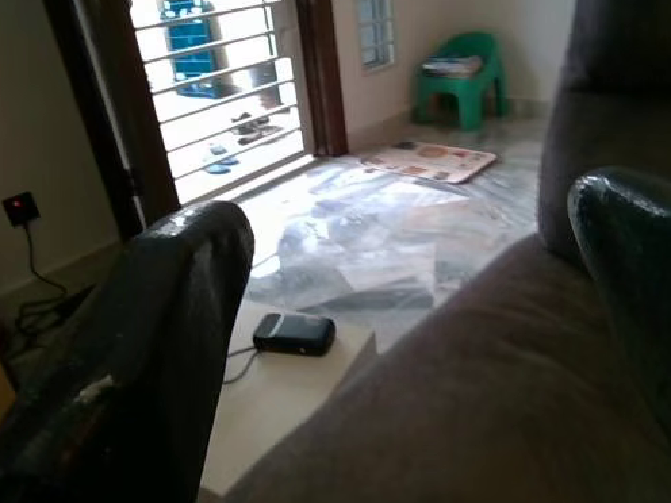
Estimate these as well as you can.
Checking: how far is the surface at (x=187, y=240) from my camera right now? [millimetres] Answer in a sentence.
Measured from the camera, the surface at (x=187, y=240) is 76 mm away.

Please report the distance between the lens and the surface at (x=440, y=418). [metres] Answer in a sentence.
The surface at (x=440, y=418) sits 0.404 m from the camera.

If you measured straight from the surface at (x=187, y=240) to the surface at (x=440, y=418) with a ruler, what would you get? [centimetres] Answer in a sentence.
The 3D distance between the surface at (x=187, y=240) and the surface at (x=440, y=418) comes to 36.4 cm.

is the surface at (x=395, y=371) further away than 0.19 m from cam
yes

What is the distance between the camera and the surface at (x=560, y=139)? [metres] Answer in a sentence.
Seen from the camera, the surface at (x=560, y=139) lies at a depth of 0.574 m.

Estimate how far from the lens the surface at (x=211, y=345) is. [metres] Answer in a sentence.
The estimated depth of the surface at (x=211, y=345) from the camera is 0.080 m.

